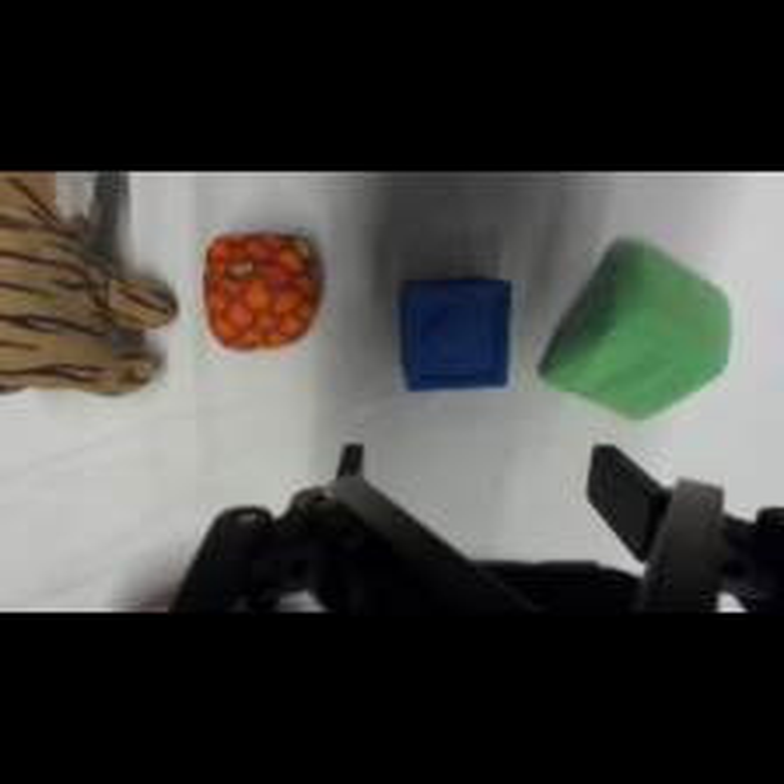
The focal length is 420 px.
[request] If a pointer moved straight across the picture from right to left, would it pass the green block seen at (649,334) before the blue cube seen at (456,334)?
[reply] yes
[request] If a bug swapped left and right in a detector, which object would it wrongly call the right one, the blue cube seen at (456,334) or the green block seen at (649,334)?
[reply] the blue cube
